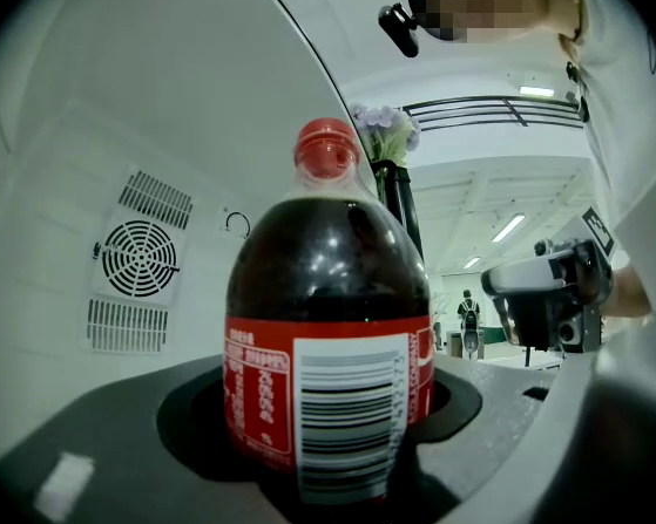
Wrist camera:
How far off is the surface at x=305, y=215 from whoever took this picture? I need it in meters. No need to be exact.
0.09 meters.
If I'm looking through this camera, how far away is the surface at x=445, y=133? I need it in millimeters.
1645 millimeters.
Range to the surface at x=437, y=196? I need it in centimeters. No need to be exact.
234 centimeters.
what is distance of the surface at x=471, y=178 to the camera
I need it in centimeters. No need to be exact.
186 centimeters.
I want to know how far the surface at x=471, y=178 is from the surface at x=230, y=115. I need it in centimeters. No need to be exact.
282 centimeters.
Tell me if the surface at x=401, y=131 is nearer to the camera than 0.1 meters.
No.
